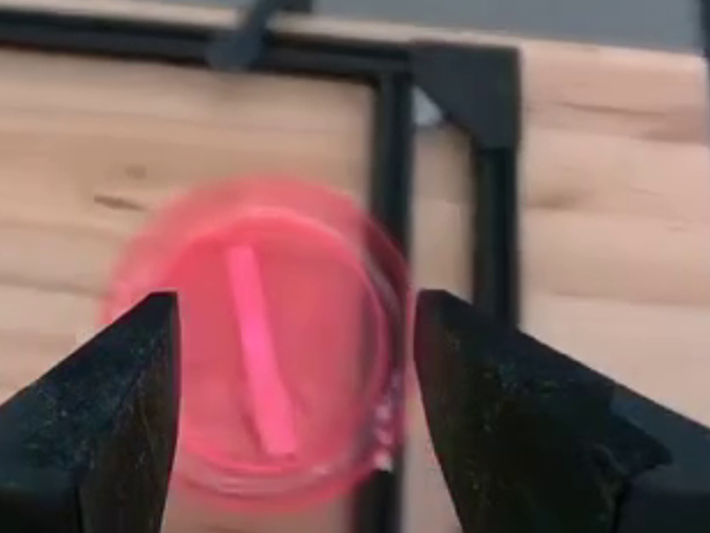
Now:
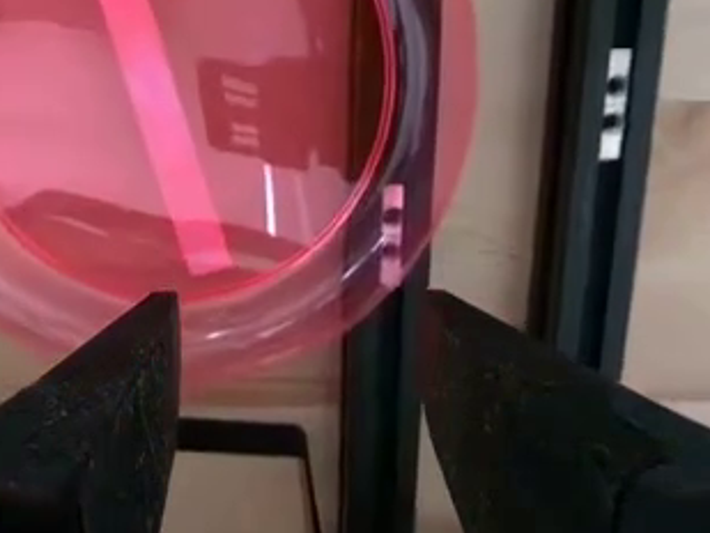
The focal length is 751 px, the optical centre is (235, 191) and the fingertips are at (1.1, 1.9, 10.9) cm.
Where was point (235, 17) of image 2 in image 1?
[305, 313]
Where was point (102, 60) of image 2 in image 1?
[230, 327]
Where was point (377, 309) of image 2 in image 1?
[372, 476]
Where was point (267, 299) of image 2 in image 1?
[307, 466]
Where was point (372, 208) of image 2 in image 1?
[369, 419]
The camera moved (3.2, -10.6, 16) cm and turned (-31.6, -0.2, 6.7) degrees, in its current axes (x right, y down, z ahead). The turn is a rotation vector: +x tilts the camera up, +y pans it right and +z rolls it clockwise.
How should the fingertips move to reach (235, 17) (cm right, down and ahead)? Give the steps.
Same point in image 1: (305, 313)
Lens distortion: small
Corrected for the turn = (305, 313) rotated by (31.6, 0.2, -6.7) degrees = (301, -127)
Disparity in y = -127 − 17 = -144 px
Pixels from centre = -127 − 191 = -318 px
Depth = (focal length × move down − pixels from centre × move ahead) / disparity = (751 × (-10.6) − (-318) × 16) / (-144) = (-7960.6 − (-5088)) / (-144) = -2872.6 / (-144) = 19.9 cm
Right of the camera = (x − centre x) × depth / focal length = (235 − 235) × 19.9 / 751 = 0.0 cm
Down from the camera = (y − centre y) × depth / focal length = (17 − 191) × 19.9 / 751 = -4.6 cm
From the fingertips = (right, down, depth) − fingertips = (0.0, -4.6, 19.9) − (1.1, 1.9, 10.9) = (-1.1, -6.5, 9.0) cm
If I closed now, would that point be between the fingertips? no
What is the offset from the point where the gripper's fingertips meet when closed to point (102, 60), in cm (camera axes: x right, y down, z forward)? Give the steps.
Same point in image 1: (230, 327)
Lens distortion: small
Corrected for the turn = (230, 327) rotated by (31.6, 0.2, -6.7) degrees = (224, -102)
Disparity in y = -102 − 60 = -162 px
Pixels from centre = -102 − 191 = -293 px
Depth = (focal length × move down − pixels from centre × move ahead) / disparity = (751 × (-10.6) − (-293) × 16) / (-162) = (-7960.6 − (-4688)) / (-162) = -3272.6 / (-162) = 20.2 cm
Right of the camera = (x − centre x) × depth / focal length = (102 − 235) × 20.2 / 751 = -3.6 cm
Down from the camera = (y − centre y) × depth / focal length = (60 − 191) × 20.2 / 751 = -3.5 cm
From the fingertips = (right, down, depth) − fingertips = (-3.6, -3.5, 20.2) − (1.1, 1.9, 10.9) = (-4.7, -5.4, 9.3) cm
If I closed now, would that point be between the fingertips? no
